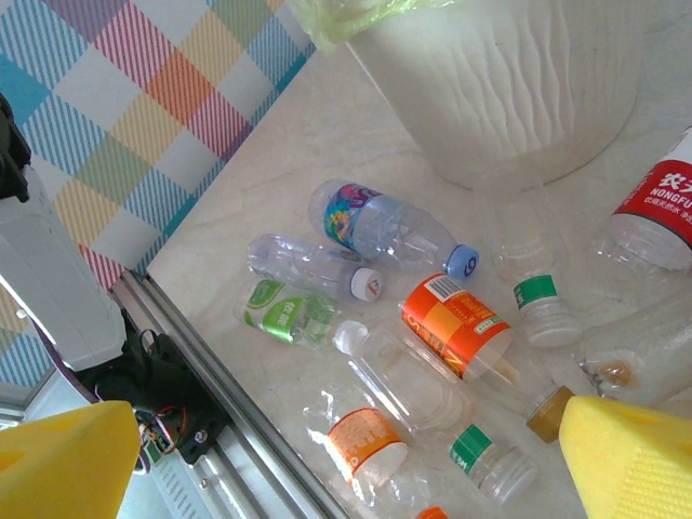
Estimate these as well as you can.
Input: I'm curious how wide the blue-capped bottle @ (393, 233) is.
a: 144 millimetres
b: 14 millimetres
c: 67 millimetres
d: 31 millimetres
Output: c
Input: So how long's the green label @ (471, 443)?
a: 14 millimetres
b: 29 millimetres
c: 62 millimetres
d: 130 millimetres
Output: b
